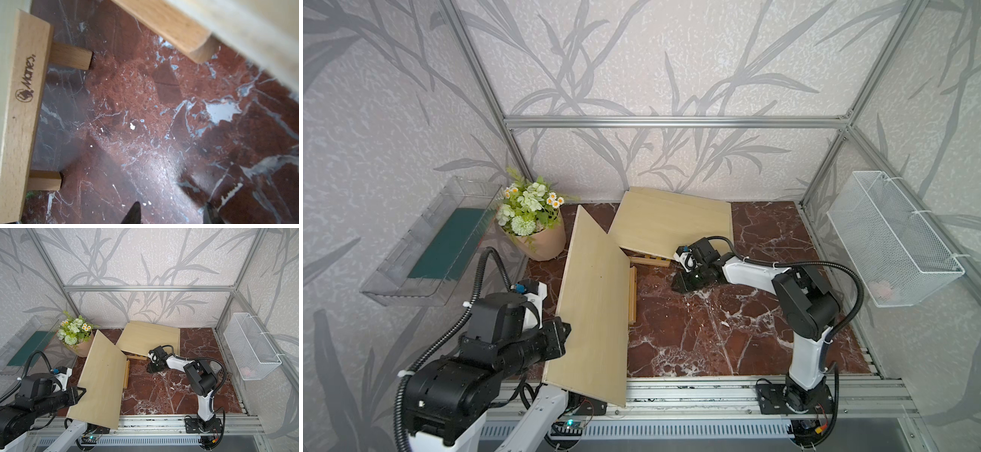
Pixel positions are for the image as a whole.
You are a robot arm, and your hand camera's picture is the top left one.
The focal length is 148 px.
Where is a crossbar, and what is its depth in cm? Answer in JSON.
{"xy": [23, 119], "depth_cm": 12.6}
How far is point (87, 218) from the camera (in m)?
0.175
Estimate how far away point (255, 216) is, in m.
0.091
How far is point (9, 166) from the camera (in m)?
0.134
